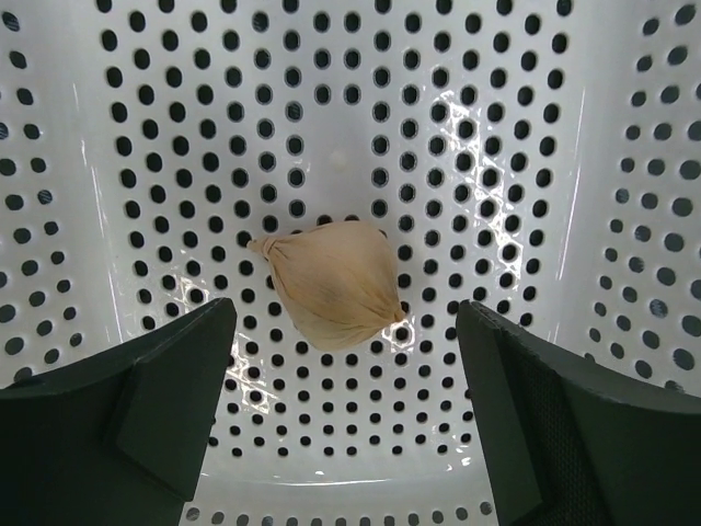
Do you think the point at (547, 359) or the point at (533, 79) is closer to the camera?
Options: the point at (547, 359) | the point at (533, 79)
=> the point at (547, 359)
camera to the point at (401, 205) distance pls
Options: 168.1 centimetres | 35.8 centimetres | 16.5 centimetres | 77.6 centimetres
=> 16.5 centimetres
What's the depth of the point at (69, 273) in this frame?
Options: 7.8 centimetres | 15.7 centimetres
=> 15.7 centimetres
